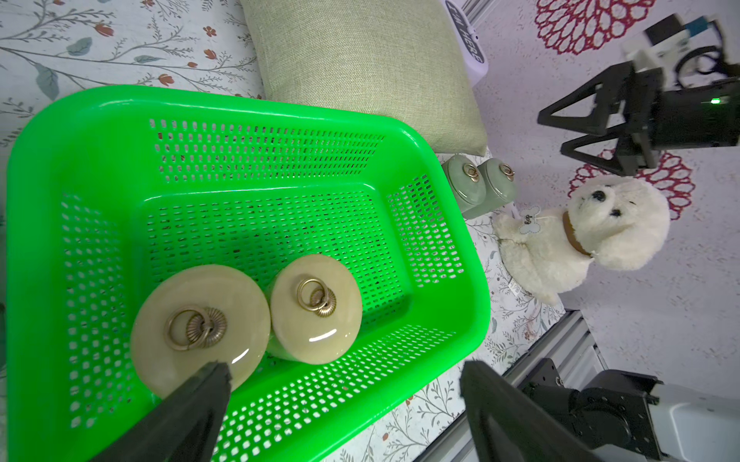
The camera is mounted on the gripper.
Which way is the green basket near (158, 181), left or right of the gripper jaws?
left

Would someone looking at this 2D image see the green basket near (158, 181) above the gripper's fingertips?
yes

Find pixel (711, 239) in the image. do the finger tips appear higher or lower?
lower

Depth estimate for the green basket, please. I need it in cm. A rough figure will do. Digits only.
24

